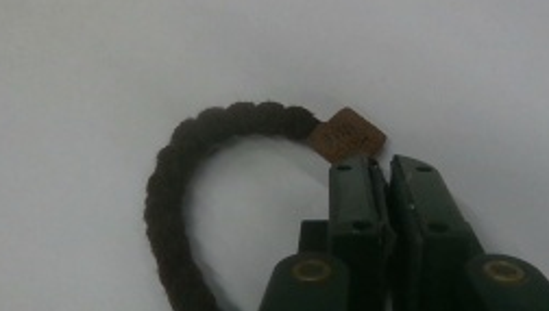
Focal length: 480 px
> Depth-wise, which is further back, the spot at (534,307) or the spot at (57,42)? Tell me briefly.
The spot at (57,42), by depth.
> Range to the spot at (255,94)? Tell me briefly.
13 cm, roughly.
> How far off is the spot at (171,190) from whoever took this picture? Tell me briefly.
Approximately 12 cm.
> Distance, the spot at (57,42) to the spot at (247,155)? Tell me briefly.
Roughly 7 cm.
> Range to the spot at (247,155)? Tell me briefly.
About 13 cm.
